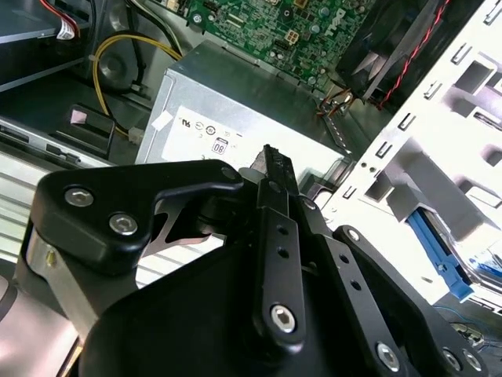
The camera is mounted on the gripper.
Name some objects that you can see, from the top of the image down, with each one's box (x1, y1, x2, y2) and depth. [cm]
green circuit board: [166, 0, 376, 91]; 30.2 cm
black computer fan: [336, 0, 482, 106]; 22.7 cm
black plastic part: [336, 0, 439, 99]; 20.2 cm
yellow cable: [93, 34, 182, 137]; 27.8 cm
black plastic part: [52, 104, 116, 159]; 22.1 cm
black plastic part: [31, 160, 243, 275]; 6.7 cm
black plastic part: [300, 174, 335, 199]; 22.2 cm
blue plastic bracket: [406, 210, 474, 301]; 30.8 cm
black plastic part: [333, 225, 489, 377]; 7.8 cm

